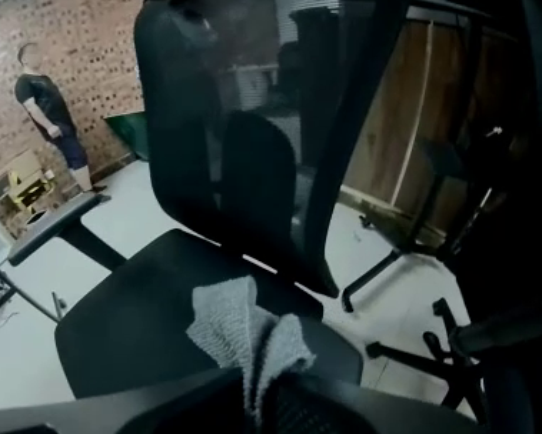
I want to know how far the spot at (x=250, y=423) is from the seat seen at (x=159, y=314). 385 millimetres
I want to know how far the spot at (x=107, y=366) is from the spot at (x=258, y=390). 416 millimetres
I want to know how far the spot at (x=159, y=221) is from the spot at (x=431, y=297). 1742 millimetres
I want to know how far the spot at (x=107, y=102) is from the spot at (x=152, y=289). 2761 millimetres
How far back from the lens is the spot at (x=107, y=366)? 280 millimetres
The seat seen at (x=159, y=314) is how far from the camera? 372 millimetres
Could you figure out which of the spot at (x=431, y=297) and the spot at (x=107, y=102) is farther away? The spot at (x=107, y=102)
